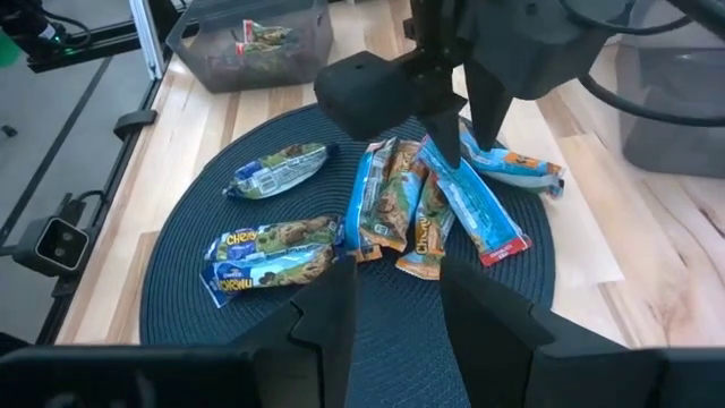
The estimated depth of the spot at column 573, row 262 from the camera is 290 millimeters.
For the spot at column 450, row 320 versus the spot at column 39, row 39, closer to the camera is the spot at column 450, row 320.
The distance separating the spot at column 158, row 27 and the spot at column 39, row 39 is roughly 223 millimeters.
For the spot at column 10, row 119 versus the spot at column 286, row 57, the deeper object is the spot at column 10, row 119.
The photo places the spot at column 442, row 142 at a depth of 251 millimeters.
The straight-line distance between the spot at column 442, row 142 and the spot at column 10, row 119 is 3067 millimeters.
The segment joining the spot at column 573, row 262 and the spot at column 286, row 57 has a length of 391 millimeters.
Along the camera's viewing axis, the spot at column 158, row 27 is 588 millimeters out.
